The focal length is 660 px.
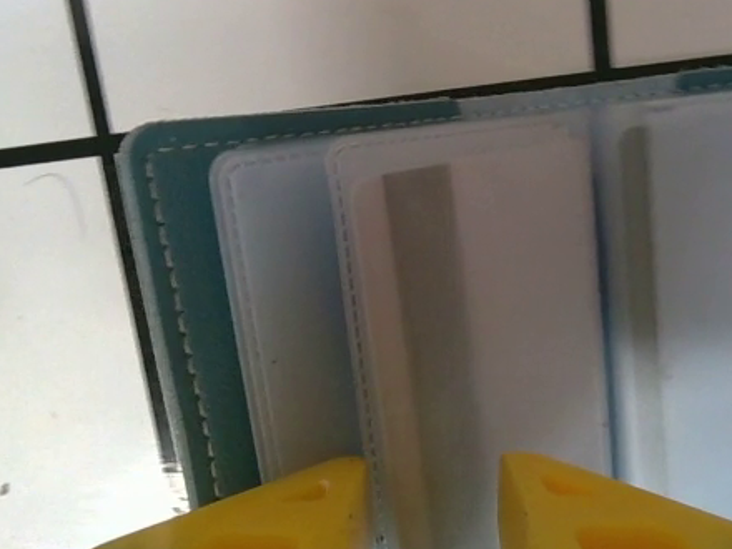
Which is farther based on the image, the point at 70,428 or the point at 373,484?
the point at 70,428

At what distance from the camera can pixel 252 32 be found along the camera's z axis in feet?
0.415

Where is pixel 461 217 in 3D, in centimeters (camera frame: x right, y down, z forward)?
(1.3, -0.8, 8.8)

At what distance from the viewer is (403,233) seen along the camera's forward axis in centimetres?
8.7

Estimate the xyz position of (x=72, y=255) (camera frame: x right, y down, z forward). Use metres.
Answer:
(-0.062, -0.004, 0.144)

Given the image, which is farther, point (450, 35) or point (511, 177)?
point (450, 35)

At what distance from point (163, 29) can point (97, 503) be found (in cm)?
10.6

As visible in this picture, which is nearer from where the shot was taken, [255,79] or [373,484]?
[373,484]

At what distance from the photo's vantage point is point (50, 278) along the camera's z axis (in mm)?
146

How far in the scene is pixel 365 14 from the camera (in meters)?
0.122

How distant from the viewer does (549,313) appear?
0.094m

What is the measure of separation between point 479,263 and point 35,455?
12.0cm

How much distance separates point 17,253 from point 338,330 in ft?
0.294

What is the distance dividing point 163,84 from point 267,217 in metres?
0.060

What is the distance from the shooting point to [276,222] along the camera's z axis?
0.088m

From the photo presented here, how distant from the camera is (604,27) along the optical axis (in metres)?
0.116

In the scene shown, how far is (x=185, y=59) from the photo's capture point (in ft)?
0.426
